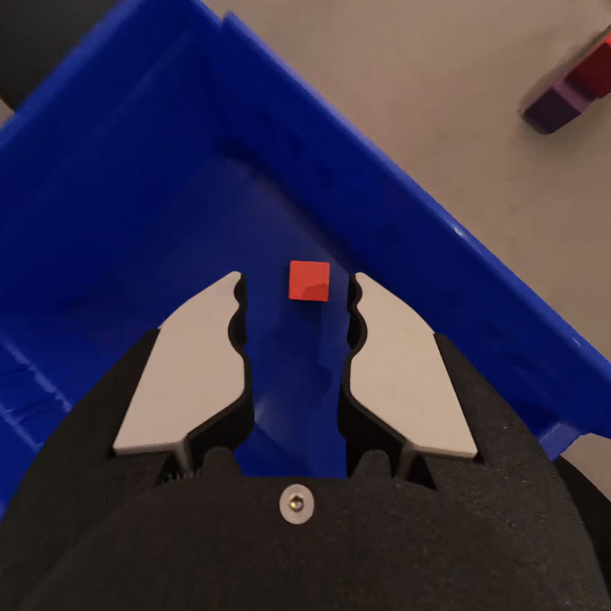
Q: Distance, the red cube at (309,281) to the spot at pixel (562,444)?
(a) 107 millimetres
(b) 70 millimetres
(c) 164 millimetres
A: (c)
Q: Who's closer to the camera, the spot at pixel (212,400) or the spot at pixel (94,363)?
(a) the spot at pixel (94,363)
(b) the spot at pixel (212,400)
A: (b)
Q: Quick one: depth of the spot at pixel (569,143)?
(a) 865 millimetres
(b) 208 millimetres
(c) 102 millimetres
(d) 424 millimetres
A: (b)
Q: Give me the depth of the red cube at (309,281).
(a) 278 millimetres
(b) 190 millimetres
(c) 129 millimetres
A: (b)
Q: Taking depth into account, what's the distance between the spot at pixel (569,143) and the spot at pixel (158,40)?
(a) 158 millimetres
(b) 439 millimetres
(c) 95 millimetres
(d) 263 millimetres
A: (d)
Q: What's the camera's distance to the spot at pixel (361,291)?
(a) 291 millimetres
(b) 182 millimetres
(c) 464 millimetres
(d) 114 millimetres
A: (d)
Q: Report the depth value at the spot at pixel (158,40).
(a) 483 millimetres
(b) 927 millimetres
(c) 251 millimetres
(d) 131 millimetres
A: (d)
